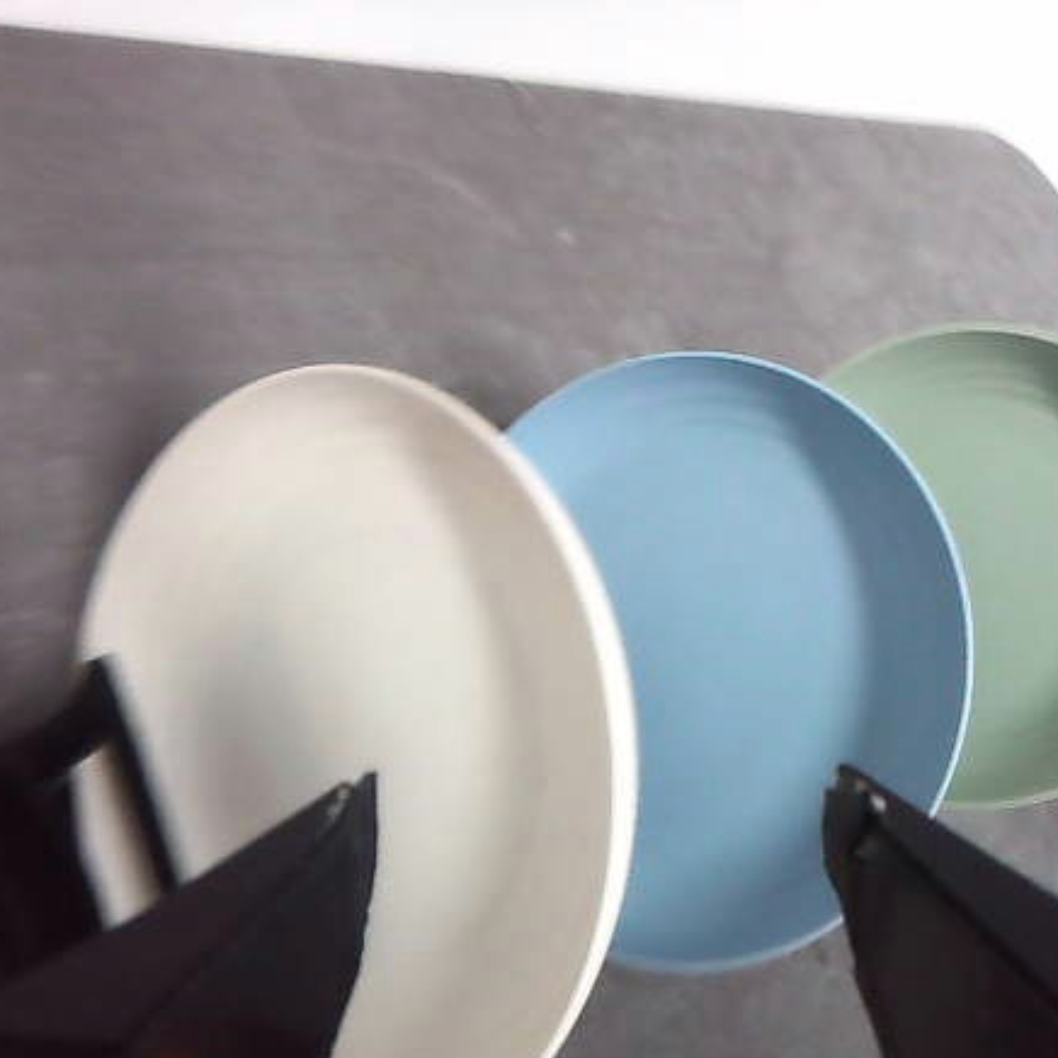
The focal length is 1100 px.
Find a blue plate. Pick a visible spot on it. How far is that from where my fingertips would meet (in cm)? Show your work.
Where the fingertips would meet: pixel (604, 807), depth ≈ 13.3 cm
Blue plate: pixel (772, 547), depth ≈ 37.0 cm
Ahead = object depth − fingertip depth = 37.0 − 13.3 = 23.7 cm
Right of the fingertips ≈ 5.6 cm
Down from the fingertips ≈ -4.0 cm
Total distance = √(ahead² + right² + down²) = √(23.7² + 5.6² + (-4.0)²) = 24.7 cm
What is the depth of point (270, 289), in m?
0.509
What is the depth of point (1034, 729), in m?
0.442
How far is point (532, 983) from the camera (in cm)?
24.2
